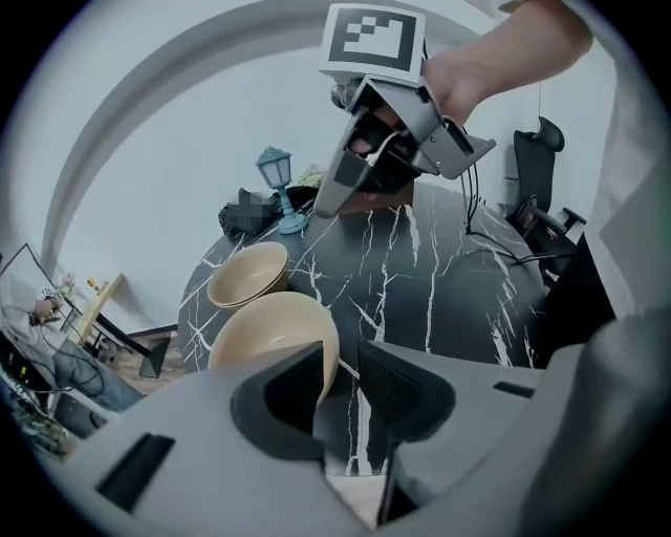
**Question:** The point at <228, 333> and the point at <381, 287>: which of them is farther from the lens?
**Answer:** the point at <381, 287>

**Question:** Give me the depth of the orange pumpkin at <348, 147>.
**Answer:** no orange pumpkin visible

**Question:** How far into the scene is the desk at <451, 283>, counting from the camera?
**Answer:** ~18.1 centimetres

**Question:** Range to the point at <273, 156>?
**Answer:** ~25.2 centimetres

